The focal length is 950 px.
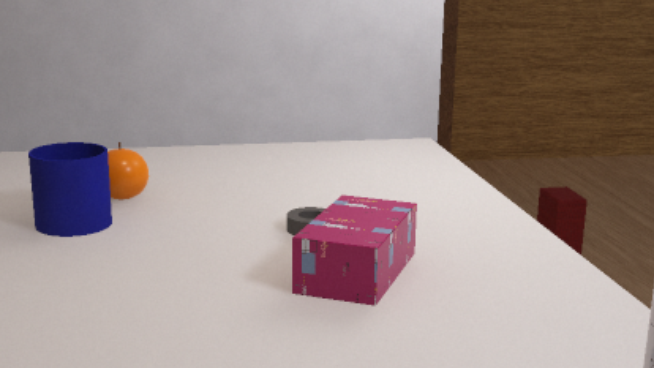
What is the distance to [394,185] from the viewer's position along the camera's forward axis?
1321mm

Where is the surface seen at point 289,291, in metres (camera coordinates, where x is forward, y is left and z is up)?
(0.950, 0.037, -0.108)

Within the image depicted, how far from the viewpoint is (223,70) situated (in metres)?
1.499

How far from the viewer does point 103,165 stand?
110.9 cm

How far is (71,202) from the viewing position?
109.0cm

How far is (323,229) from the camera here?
0.950m

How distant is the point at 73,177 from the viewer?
3.551 feet

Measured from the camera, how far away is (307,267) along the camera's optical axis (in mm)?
931

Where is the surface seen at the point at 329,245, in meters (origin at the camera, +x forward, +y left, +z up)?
(0.916, -0.002, -0.059)

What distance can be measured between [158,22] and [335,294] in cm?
69.0

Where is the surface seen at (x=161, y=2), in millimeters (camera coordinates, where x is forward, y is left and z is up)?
(1453, 248, 272)

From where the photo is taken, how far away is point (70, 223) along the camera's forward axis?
109.6cm

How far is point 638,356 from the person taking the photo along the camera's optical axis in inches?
32.24
